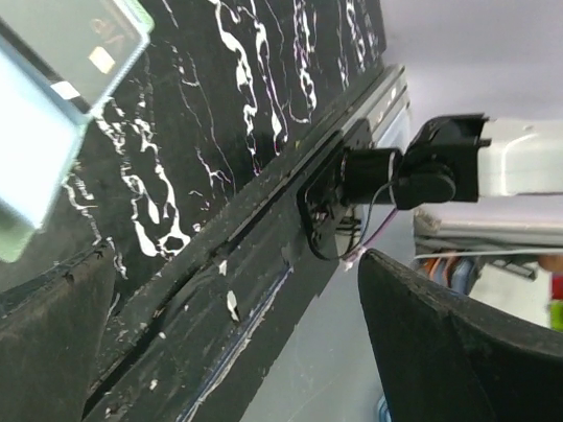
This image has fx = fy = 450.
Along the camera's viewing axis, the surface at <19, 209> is 17 centimetres out.
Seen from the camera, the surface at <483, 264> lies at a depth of 80 centimetres.
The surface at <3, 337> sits 8 centimetres from the camera.
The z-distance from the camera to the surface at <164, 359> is 29 centimetres.
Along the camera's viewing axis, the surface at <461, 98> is 70 centimetres out.
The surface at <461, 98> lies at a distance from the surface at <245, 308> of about 51 centimetres.
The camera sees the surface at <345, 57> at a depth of 53 centimetres.
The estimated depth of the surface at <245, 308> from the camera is 37 centimetres.
